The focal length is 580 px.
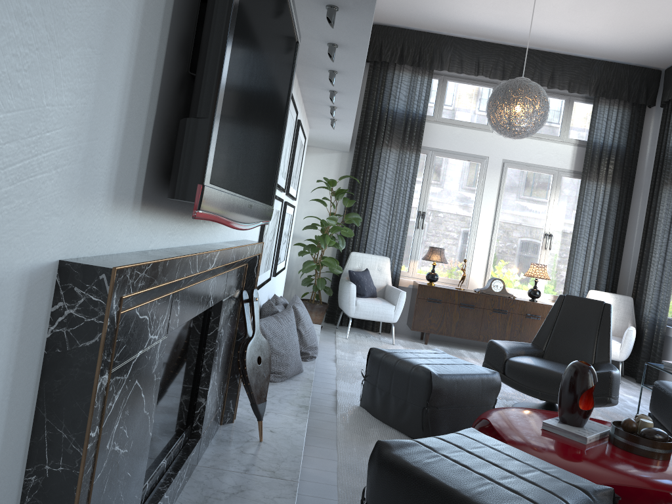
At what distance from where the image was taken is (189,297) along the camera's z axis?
4.84 feet

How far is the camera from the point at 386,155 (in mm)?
6321

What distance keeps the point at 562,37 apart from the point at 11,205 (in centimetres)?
617

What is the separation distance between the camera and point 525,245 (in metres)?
6.45

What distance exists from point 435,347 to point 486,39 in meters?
3.33

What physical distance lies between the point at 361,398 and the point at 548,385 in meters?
1.21

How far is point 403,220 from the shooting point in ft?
20.8

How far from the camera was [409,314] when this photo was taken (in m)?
6.24

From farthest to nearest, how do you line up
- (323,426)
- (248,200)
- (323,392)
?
(323,392), (323,426), (248,200)

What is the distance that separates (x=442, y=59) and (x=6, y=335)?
6.08 metres

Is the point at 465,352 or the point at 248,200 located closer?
the point at 248,200

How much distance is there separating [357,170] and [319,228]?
30.1 inches

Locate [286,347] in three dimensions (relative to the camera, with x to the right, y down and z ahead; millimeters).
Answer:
(-275, 660, 3231)

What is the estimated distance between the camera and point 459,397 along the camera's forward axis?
3082 millimetres

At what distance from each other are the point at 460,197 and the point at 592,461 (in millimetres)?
4408

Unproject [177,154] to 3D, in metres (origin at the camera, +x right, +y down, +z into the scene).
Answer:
(-0.30, -0.14, 1.10)

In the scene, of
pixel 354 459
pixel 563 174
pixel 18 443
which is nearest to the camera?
pixel 18 443

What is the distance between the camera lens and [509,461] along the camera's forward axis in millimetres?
1872

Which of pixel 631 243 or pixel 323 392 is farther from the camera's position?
pixel 631 243

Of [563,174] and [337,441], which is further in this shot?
[563,174]

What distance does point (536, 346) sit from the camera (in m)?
4.23

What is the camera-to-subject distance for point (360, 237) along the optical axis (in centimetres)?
633

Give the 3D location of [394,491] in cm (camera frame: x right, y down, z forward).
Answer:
(18, 78, 173)
